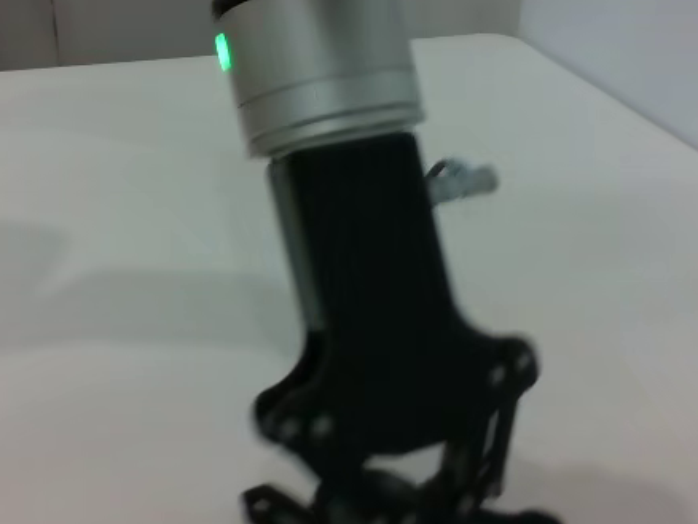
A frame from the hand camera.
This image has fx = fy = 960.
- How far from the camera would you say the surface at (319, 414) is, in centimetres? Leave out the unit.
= 27.6
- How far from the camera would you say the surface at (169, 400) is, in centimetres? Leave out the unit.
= 41.7
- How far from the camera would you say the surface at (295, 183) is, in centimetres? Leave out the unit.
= 27.4
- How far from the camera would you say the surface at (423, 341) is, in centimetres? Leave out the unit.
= 28.0
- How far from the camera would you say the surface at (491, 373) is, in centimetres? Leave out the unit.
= 28.8
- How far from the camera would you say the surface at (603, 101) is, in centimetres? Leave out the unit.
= 74.2
